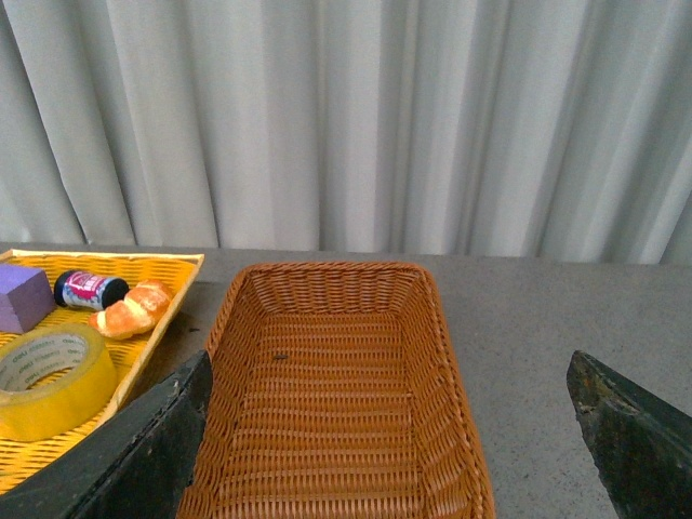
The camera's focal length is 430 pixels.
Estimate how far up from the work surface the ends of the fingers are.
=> 280 millimetres.
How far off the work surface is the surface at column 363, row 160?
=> 160 millimetres.
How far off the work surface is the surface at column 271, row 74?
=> 284 millimetres.
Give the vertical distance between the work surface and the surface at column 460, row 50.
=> 317 millimetres.
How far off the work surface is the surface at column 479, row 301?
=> 0 millimetres.
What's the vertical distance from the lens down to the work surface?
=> 349 millimetres.
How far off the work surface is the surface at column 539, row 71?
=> 292 millimetres.
